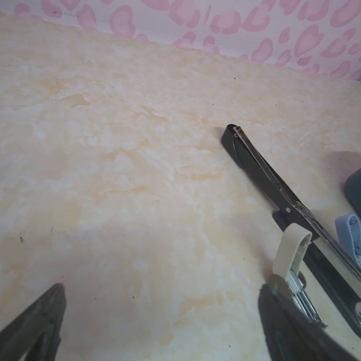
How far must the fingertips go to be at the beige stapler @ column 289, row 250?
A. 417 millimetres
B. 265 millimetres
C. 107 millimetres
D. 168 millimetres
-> D.
